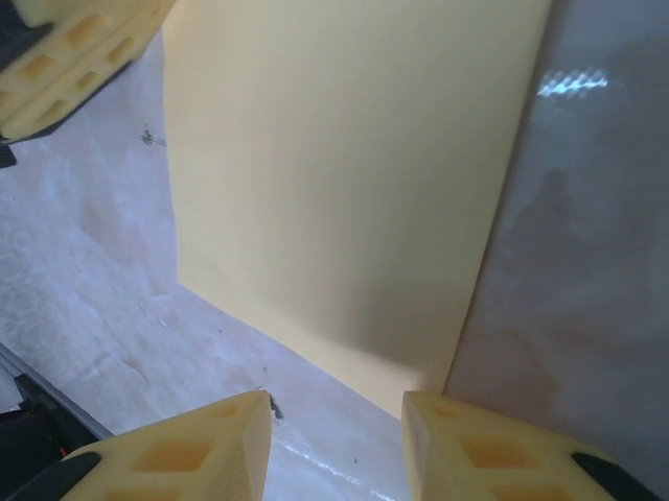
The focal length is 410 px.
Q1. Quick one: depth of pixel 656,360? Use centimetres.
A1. 6.1 cm.

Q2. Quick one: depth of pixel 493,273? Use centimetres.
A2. 7.1 cm.

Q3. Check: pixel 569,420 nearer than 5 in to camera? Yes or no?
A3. Yes.

